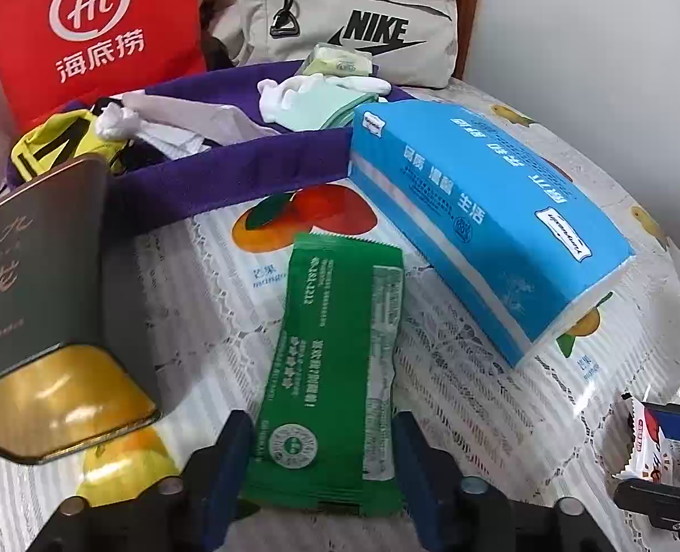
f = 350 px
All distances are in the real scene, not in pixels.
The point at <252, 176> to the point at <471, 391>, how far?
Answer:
16.3 centimeters
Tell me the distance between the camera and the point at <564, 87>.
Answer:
44.8 centimeters
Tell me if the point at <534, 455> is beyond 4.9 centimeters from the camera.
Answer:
Yes
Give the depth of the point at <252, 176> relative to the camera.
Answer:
19.5 centimeters
